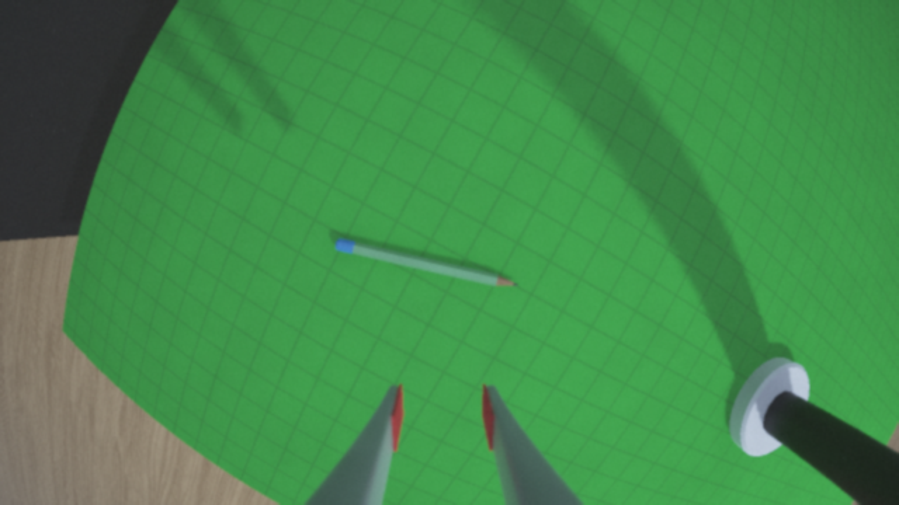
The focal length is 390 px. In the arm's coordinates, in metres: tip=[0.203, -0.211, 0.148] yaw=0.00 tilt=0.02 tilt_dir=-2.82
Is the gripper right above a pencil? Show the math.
Pencil: at (422, 263)
Going straight down, the gripper lands at: (446, 320)
Error right in the picture: about -0.014 m
Error up in the picture: about 0.038 m
Picture right, in the arm's axes = (cos(yaw), sin(yaw)) = (cos(0.00), sin(0.00)) = (1.000, 0.000)
Picture up, in the arm's axes = (-sin(yaw), cos(yaw)) = (0.000, 1.000)
Move = error right * picture right + error up * picture up = -0.014 * (1.000, 0.000) + 0.038 * (0.000, 1.000) = (-0.014, 0.038) m
New position = tip + move = (0.203, -0.211) + (-0.014, 0.038) = (0.189, -0.173) m
Length of the move = sqrt((-0.014)^2 + 0.038^2) = 0.040 m
Lined up (within 0.02 m)? 0.040 >= 0.02, so no
